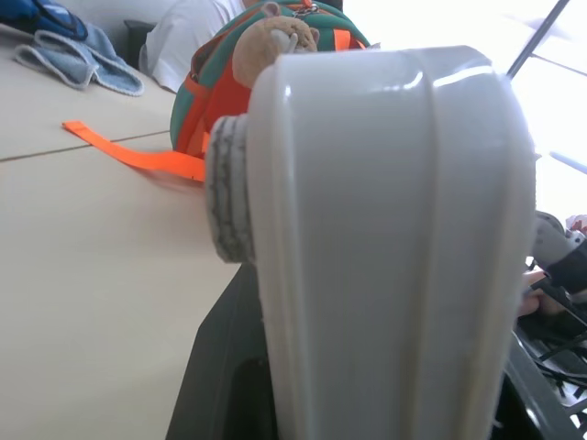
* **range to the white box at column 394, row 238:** 52 millimeters.
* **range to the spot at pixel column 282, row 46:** 284 millimeters.
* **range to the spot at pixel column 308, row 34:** 291 millimeters.
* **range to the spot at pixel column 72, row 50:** 523 millimeters.
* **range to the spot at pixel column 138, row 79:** 570 millimeters.
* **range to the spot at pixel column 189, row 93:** 346 millimeters.
